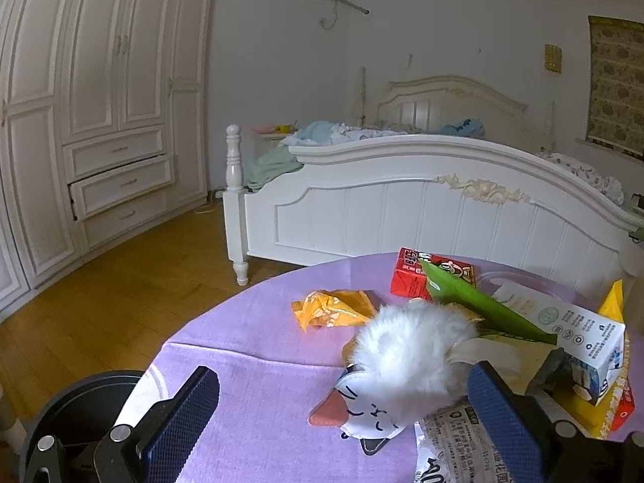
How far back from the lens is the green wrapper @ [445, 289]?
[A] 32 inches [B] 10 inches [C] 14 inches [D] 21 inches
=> [B] 10 inches
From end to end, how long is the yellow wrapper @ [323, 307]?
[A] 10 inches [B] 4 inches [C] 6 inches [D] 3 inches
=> [D] 3 inches
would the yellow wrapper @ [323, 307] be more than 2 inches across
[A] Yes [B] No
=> [B] No
